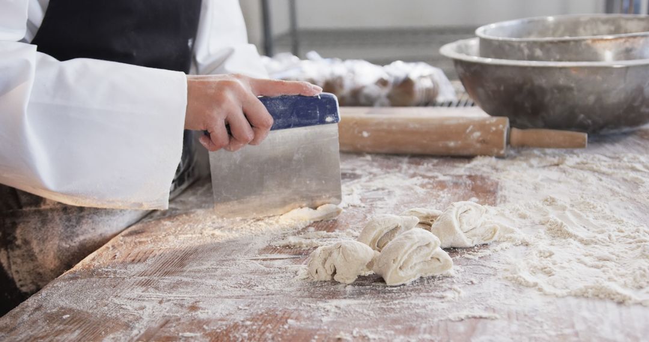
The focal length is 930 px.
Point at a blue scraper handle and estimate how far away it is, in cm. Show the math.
Pixel: (299, 111)
Opposite edges: (203, 131), (337, 107)
Size in the image = √((337 − 203)² + (131 − 107)²) = 136 px
Physical size ≈ 14.1 cm
Depth = focal length × physical size ÷ size in the image = 930 × 14.1 ÷ 136 = 96.4 cm
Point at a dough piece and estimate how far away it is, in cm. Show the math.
Pixel: (411, 258)
Opposite edges: (373, 268), (443, 250)
Size in the image = √((443 − 373)² + (268 − 250)²) = 72 px
Physical size ≈ 6.5 cm
Depth = focal length × physical size ÷ size in the image = 930 × 6.5 ÷ 72 = 84.0 cm
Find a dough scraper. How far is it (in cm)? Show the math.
Pixel: (282, 162)
Opposite edges: (219, 213), (339, 116)
Size in the image = √((339 − 219)² + (213 − 116)²) = 154 px
Physical size ≈ 16.6 cm
Depth = focal length × physical size ÷ size in the image = 930 × 16.6 ÷ 154 = 100.2 cm
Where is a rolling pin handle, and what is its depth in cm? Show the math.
Pixel: (547, 138)
Opposite edges: (509, 137), (587, 140)
Size in the image = √((587 − 509)² + (140 − 137)²) = 78 px
Physical size ≈ 9.9 cm
Depth = focal length × physical size ÷ size in the image = 930 × 9.9 ÷ 78 = 118.0 cm
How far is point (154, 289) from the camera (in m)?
0.865
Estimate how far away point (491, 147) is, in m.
1.181
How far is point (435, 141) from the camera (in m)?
1.202
